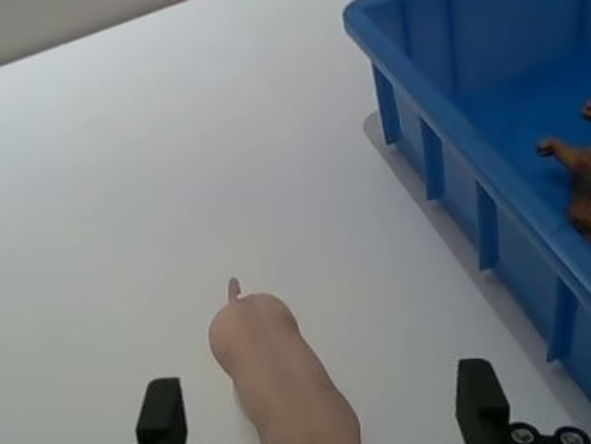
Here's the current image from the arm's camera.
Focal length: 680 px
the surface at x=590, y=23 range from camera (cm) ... 33.3
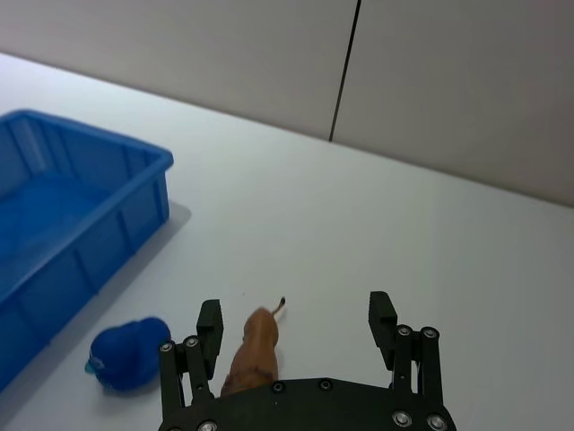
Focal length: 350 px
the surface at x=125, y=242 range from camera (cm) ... 30.1
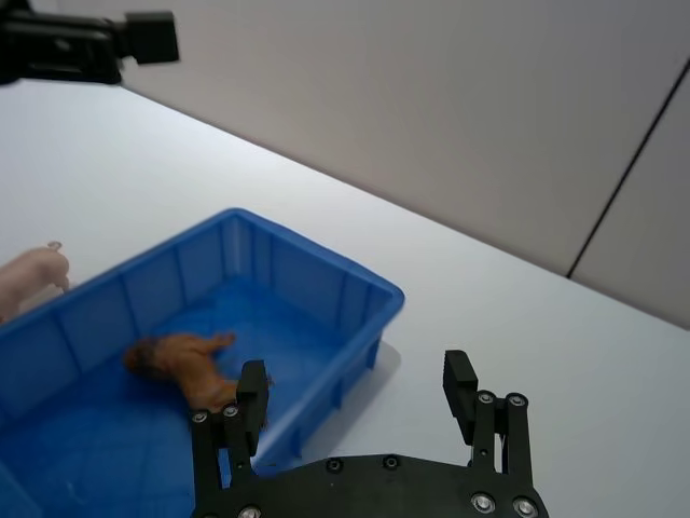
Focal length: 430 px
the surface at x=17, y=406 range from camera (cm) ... 26.9
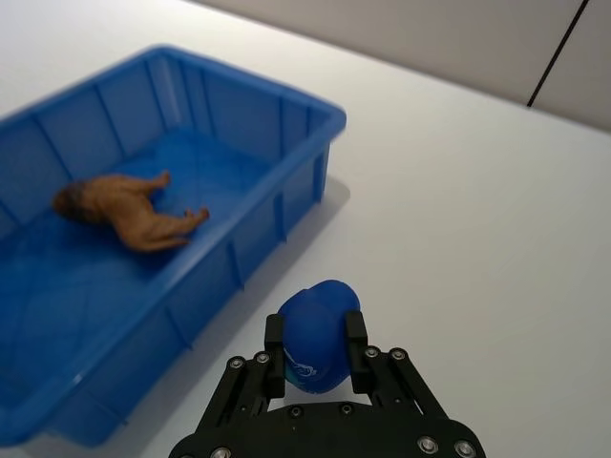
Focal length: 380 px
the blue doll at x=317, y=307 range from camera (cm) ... 16.5
